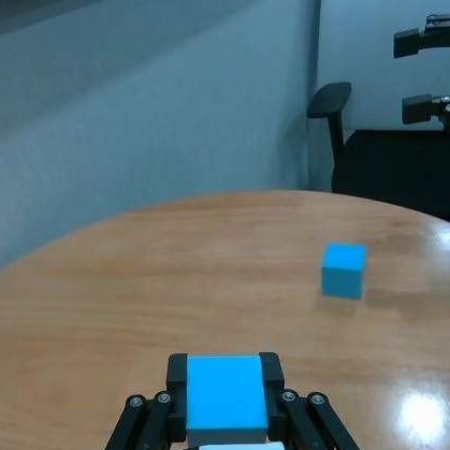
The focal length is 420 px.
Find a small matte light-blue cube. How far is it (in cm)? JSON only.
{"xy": [344, 262], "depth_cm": 31.8}
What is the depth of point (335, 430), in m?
0.129
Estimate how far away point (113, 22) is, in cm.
56.4
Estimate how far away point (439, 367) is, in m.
0.268
